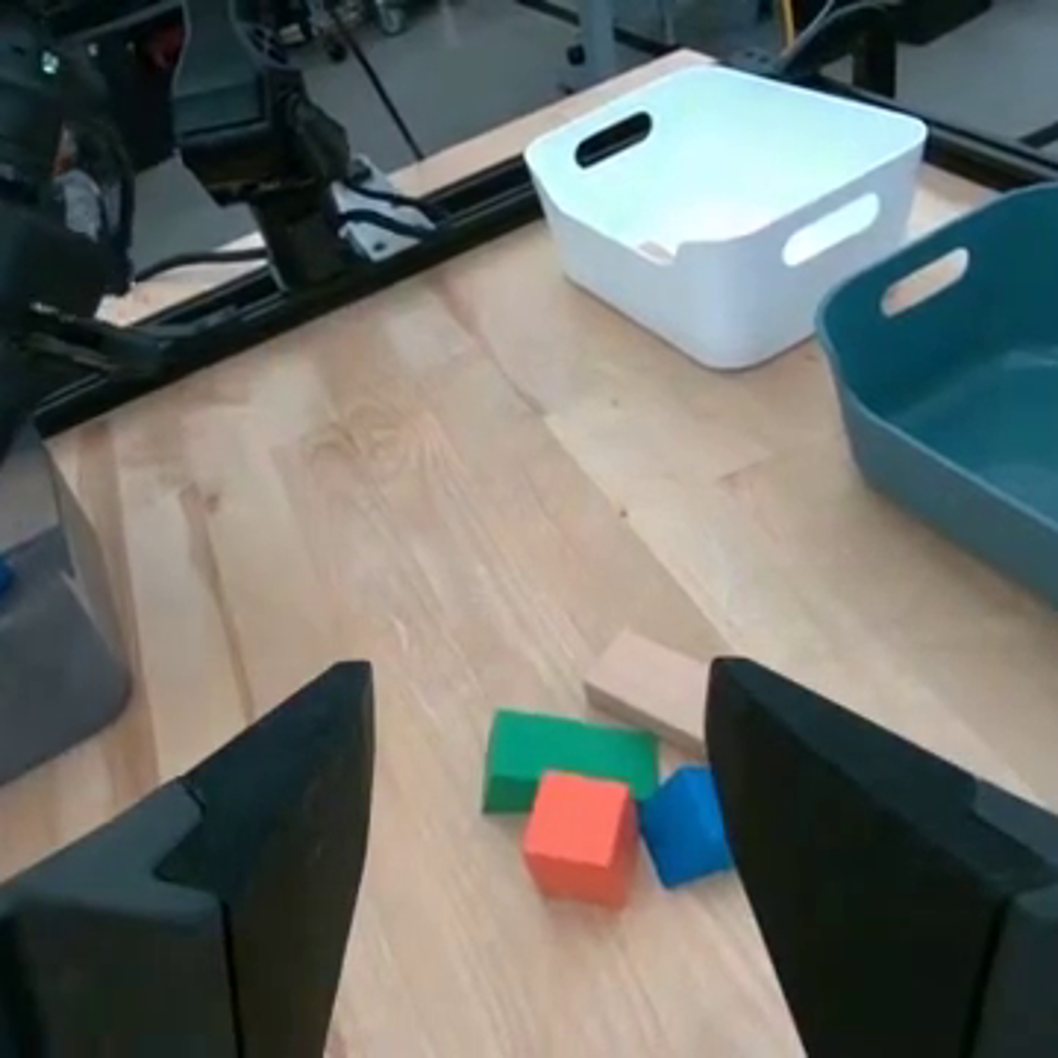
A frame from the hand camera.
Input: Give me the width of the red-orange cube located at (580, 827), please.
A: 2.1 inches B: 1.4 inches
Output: B
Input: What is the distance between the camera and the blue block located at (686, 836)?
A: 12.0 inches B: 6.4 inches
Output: A
